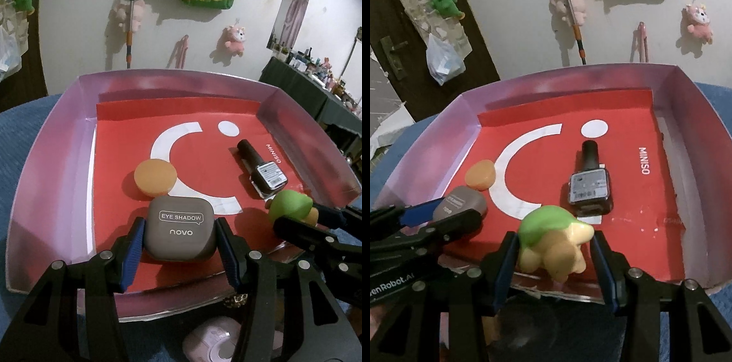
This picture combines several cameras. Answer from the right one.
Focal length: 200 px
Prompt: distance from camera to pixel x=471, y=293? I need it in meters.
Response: The camera is 0.060 m from pixel x=471, y=293.

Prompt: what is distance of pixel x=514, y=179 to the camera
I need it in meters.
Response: Approximately 0.209 m.

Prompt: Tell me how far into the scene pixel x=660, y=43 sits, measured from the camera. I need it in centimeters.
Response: 82.8 cm, roughly.

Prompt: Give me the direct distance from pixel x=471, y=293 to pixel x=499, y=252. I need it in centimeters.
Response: About 3.2 cm.

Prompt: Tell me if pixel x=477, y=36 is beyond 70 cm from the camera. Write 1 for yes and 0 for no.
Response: 1

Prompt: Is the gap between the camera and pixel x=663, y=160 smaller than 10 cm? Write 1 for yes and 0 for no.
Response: 0

